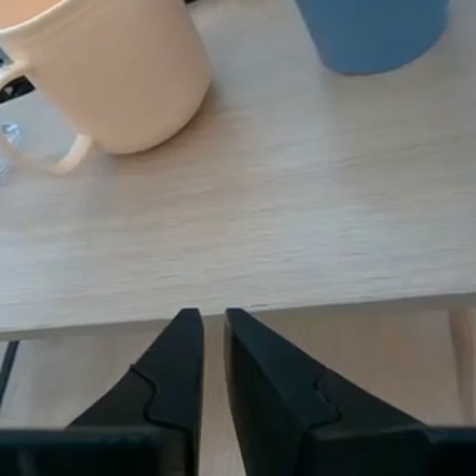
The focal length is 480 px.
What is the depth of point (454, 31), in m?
0.203
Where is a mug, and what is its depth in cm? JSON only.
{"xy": [98, 37], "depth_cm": 19.4}
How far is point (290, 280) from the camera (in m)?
0.178
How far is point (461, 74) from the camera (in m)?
0.190
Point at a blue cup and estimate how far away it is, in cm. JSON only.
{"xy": [374, 18], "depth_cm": 18.7}
